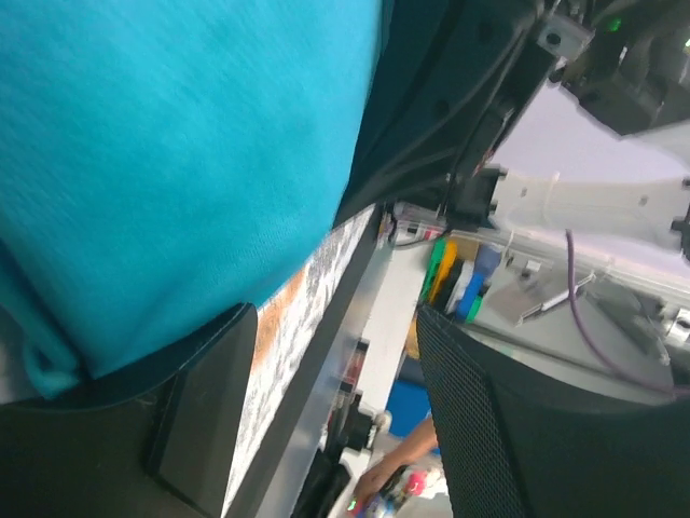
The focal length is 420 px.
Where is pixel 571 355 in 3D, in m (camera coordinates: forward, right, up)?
(2.817, 1.582, -0.622)

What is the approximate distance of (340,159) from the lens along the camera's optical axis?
6.25 inches

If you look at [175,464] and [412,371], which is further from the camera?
[412,371]

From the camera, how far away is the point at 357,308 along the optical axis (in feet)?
2.162

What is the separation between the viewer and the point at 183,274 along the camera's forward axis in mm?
105

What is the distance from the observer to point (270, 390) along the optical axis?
10.74 inches

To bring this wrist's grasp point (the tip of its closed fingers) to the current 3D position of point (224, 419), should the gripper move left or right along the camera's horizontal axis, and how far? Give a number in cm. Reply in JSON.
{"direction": "left", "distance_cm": 2.9}

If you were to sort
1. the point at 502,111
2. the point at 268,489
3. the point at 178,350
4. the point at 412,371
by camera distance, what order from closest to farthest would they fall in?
1. the point at 178,350
2. the point at 502,111
3. the point at 268,489
4. the point at 412,371

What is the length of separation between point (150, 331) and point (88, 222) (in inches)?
1.55

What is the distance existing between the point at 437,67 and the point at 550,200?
14.99 inches

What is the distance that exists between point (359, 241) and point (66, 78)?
390mm

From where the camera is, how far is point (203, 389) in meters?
0.095

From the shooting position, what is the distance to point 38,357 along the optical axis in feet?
0.266

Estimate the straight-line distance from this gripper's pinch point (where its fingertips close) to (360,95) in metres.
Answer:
0.082

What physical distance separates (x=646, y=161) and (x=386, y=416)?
33.09 inches

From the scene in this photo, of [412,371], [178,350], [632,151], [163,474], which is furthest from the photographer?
[412,371]

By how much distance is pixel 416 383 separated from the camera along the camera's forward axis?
2617mm

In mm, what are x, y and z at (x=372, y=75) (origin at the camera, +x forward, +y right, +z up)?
(174, 15, 78)

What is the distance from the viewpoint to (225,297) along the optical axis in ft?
0.430

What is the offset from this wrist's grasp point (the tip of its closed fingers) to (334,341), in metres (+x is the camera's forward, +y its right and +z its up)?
(0.368, -0.001, -0.078)

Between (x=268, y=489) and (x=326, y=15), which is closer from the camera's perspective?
(x=326, y=15)

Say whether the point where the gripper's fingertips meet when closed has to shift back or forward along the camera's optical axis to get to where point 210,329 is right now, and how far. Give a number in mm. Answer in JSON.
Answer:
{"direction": "back", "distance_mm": 34}

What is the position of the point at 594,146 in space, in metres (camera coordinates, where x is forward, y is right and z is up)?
(0.732, 0.451, 0.204)

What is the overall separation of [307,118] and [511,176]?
0.464 m

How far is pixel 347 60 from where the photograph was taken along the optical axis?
5.21 inches

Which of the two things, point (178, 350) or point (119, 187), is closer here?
point (119, 187)

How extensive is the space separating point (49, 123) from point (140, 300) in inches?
1.70
